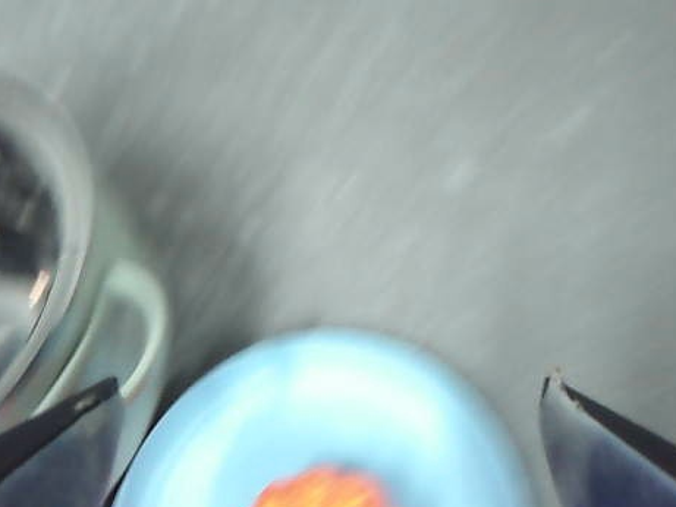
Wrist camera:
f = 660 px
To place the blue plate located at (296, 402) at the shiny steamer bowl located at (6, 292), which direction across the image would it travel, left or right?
left
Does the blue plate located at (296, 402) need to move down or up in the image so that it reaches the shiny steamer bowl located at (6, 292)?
up
